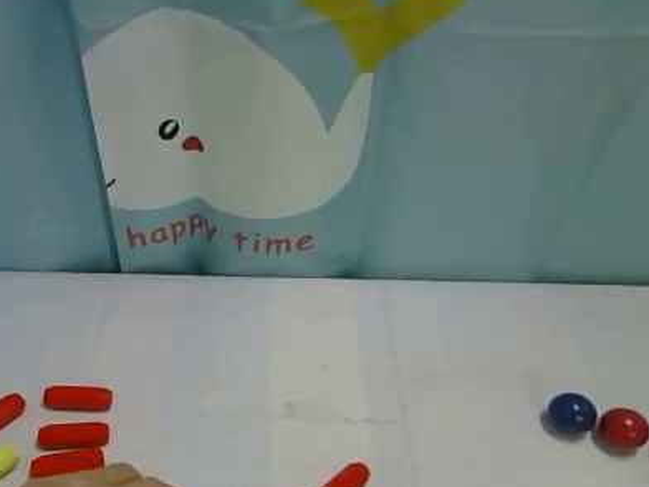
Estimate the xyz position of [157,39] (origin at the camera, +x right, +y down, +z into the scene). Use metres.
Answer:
(-0.118, -0.161, 0.541)

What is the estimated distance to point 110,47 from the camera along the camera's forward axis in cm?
53.1

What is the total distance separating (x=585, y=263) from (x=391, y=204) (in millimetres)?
219

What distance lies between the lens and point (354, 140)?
2.112ft

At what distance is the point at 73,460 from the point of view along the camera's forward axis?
0.56 m

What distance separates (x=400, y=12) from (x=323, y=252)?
266 millimetres

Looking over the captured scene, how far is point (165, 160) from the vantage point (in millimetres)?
635

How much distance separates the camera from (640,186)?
2.344 feet

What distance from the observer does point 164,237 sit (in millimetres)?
709

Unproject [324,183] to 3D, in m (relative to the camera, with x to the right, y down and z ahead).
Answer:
(-0.001, -0.057, 0.669)

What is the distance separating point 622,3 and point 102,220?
440 mm

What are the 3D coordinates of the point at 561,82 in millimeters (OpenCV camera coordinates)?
(172, -132, 609)

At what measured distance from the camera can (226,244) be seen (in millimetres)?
712

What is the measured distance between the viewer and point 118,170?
0.62 m

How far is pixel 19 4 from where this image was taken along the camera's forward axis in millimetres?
524
